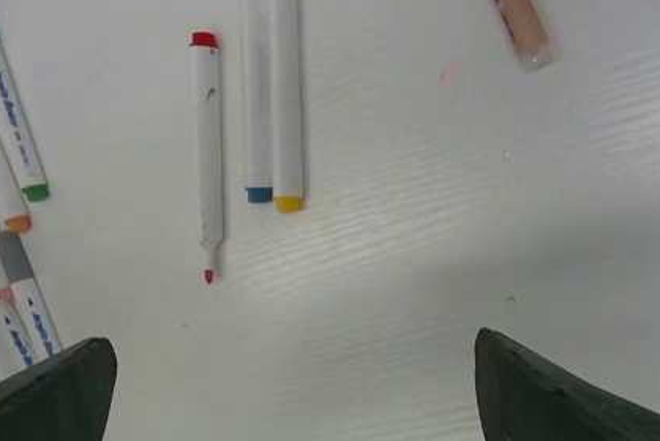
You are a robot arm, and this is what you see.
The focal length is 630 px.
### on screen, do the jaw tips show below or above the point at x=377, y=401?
above

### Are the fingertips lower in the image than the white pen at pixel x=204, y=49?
yes

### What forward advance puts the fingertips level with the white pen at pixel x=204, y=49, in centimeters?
16.9 cm

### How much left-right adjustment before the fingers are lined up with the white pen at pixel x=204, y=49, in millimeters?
42 mm left

